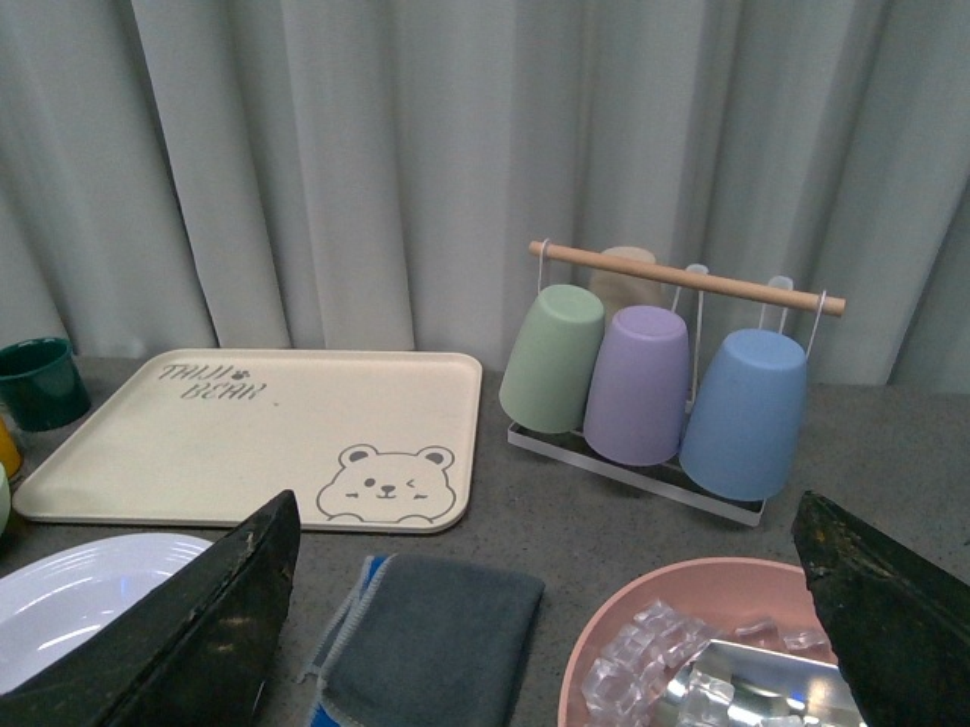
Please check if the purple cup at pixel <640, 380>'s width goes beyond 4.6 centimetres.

Yes.

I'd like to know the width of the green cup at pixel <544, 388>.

6.9 centimetres.

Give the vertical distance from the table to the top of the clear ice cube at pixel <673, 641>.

8.2 centimetres.

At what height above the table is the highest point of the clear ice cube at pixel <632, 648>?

8.1 centimetres.

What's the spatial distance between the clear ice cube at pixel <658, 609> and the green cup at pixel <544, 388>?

20.6 centimetres.

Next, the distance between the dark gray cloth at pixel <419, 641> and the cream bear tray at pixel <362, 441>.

23.6 centimetres.

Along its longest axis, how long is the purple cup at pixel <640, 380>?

12.2 centimetres.

